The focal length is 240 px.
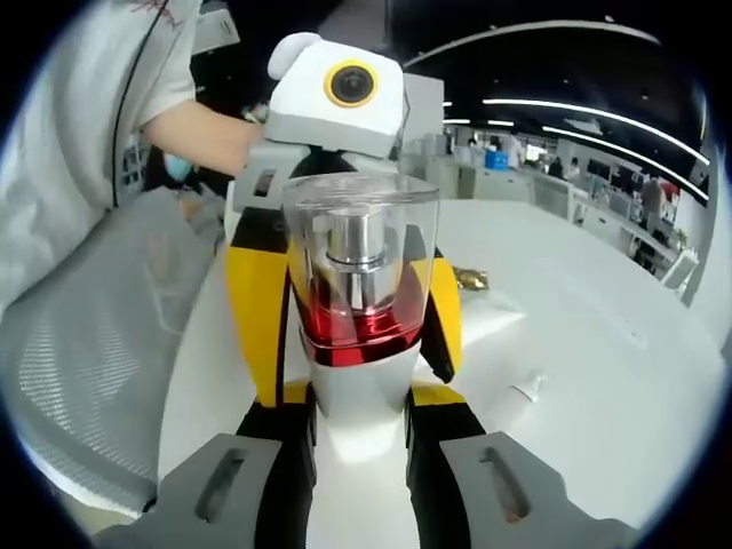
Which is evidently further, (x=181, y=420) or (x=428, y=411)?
(x=181, y=420)

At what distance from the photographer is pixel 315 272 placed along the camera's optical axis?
6.4cm

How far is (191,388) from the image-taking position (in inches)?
6.67

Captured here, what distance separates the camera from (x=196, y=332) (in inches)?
9.27

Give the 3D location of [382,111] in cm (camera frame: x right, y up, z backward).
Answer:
(1.1, 8.9, -11.0)

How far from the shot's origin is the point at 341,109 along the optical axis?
0.342 ft

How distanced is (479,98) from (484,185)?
3168 millimetres

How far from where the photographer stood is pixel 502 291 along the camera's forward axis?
0.31 metres

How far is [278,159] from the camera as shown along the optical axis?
0.381 ft

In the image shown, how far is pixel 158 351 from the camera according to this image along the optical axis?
8.01 inches

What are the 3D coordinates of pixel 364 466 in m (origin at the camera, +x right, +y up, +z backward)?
(0.002, -0.129, -0.129)

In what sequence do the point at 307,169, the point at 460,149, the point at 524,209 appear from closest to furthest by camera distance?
the point at 307,169 < the point at 524,209 < the point at 460,149

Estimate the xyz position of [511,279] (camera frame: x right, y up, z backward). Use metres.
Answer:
(0.241, -0.005, -0.338)

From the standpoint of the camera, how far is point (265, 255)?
9.8 cm

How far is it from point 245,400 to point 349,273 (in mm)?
178

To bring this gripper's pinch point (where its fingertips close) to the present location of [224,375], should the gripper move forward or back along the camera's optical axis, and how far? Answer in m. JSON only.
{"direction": "forward", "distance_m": 0.062}

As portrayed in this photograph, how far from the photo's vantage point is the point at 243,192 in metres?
0.12

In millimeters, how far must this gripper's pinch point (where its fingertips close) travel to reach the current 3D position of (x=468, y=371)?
117

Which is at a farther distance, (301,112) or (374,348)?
(301,112)

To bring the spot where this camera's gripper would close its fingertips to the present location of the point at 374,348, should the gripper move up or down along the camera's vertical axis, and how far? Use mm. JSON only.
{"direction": "up", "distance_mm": 33}

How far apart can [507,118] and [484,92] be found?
2.522ft

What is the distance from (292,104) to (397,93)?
5.6 centimetres

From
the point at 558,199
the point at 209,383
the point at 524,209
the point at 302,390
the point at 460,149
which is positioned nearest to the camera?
the point at 302,390

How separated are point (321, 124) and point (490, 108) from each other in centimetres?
582.3

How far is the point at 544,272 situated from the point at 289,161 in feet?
1.48

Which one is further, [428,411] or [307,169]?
[307,169]

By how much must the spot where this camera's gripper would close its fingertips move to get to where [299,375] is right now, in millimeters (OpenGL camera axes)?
(-67, -32, -69)
